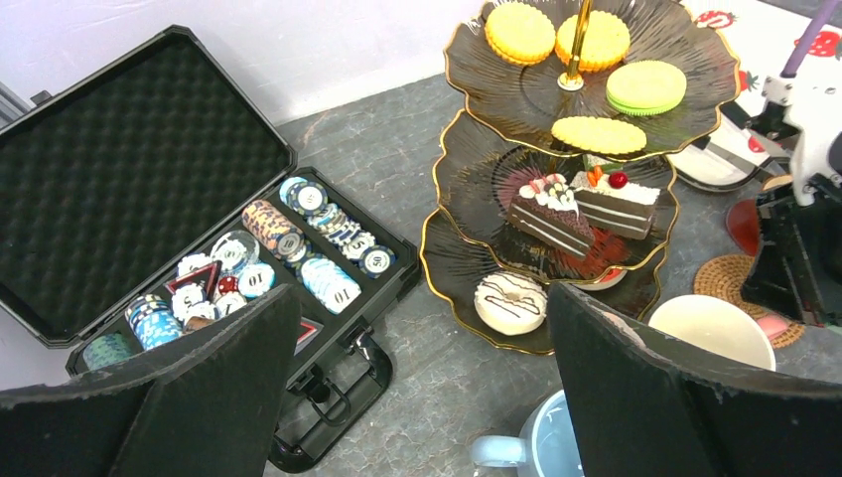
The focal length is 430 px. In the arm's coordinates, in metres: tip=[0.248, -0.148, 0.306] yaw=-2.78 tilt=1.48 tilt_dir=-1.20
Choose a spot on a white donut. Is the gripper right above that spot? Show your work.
White donut: pixel (509, 298)
Where the gripper would land: (472, 440)
Error right in the image ≈ 0.046 m
Error up in the image ≈ 0.116 m
Image right, in the arm's axes = (cos(yaw), sin(yaw)) = (cos(-2.78), sin(-2.78)) = (-0.935, -0.354)
Image up, in the arm's axes = (-sin(yaw), cos(yaw)) = (0.354, -0.935)
Move = error right × image right + error up × image up = 0.046 × (-0.935, -0.354) + 0.116 × (0.354, -0.935) = (-0.002, -0.125) m
Target = tip + move = (0.248, -0.148) + (-0.002, -0.125) = (0.246, -0.273) m
Distance to move = √((-0.002)² + (-0.125)²) = 0.125 m
Lined up (within 0.02 m)? 0.125 ≥ 0.02, so no
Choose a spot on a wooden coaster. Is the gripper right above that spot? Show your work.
Wooden coaster: pixel (723, 273)
Where the gripper would land: (472, 440)
Error right in the image ≈ 0.267 m
Error up in the image ≈ 0.146 m
Image right, in the arm's axes = (cos(yaw), sin(yaw)) = (cos(-2.78), sin(-2.78)) = (-0.935, -0.354)
Image up, in the arm's axes = (-sin(yaw), cos(yaw)) = (0.354, -0.935)
Move = error right × image right + error up × image up = 0.267 × (-0.935, -0.354) + 0.146 × (0.354, -0.935) = (-0.198, -0.231) m
Target = tip + move = (0.248, -0.148) + (-0.198, -0.231) = (0.050, -0.379) m
Distance to move = √((-0.198)² + (-0.231)²) = 0.304 m
Lined up (within 0.02 m)? 0.304 ≥ 0.02, so no
